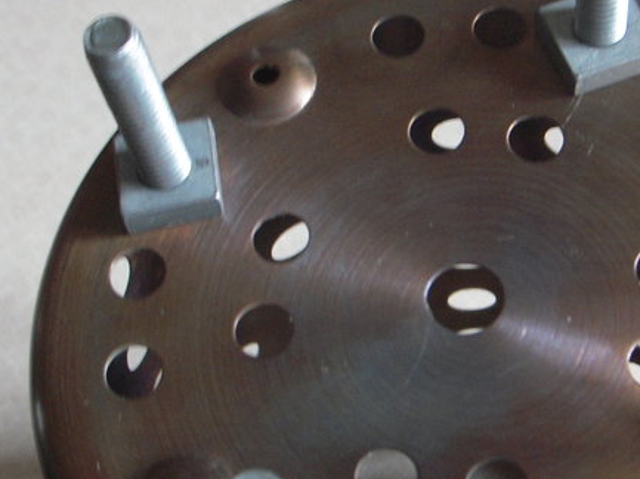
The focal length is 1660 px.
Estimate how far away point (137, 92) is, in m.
0.197
